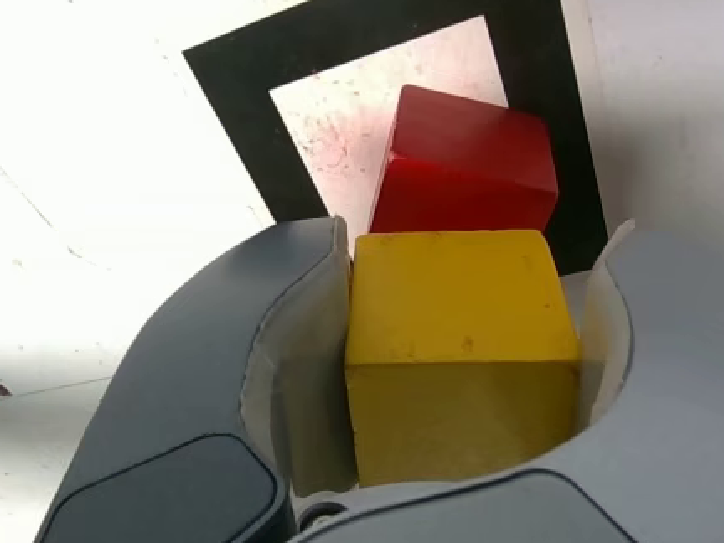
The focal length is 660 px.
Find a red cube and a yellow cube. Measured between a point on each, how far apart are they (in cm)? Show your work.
Red cube: at (466, 166), depth ≈ 14.9 cm
Yellow cube: at (463, 356), depth ≈ 10.7 cm
Gap across the image ≈ 3.9 cm
Depth gap = 14.9 - 10.7 = 4.2 cm
Total distance = √(gap across the image² + depth gap²) = √(3.9² + 4.2²) = 5.7 cm
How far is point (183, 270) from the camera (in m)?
0.23
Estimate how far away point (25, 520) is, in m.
0.37
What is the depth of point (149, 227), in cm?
22.0
